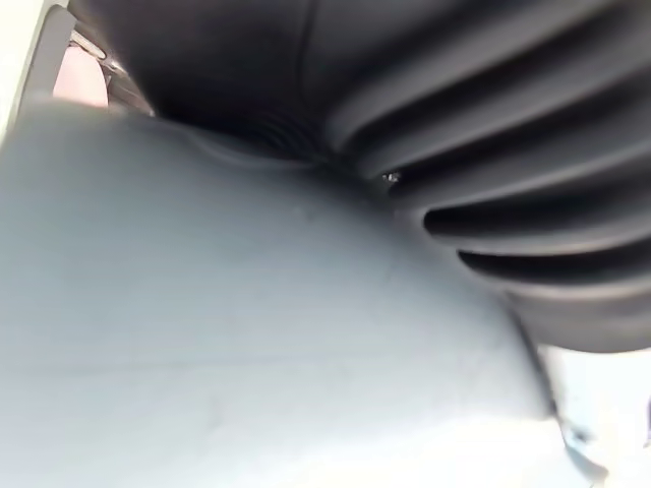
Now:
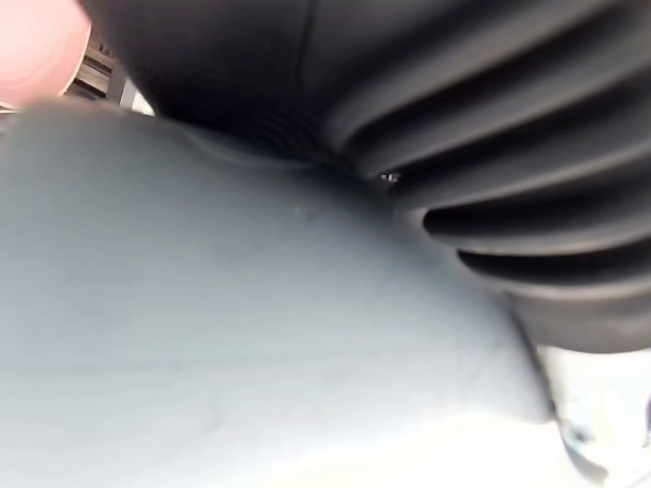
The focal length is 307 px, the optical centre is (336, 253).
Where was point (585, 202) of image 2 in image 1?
on the gripper
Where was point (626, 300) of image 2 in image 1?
on the gripper
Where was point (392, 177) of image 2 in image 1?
on the gripper
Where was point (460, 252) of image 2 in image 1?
on the gripper
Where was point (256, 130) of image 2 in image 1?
on the gripper
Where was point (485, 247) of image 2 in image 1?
on the gripper
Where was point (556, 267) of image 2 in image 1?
on the gripper
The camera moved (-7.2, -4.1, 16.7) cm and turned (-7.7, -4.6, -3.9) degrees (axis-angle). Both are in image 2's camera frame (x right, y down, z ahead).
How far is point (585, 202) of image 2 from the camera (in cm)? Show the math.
Match in image 1: it moves with the camera, so can't triangulate
Depth by eye ~ 5.7 cm
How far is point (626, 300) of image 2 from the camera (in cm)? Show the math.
Match in image 1: it moves with the camera, so can't triangulate
Depth by eye ~ 6.3 cm
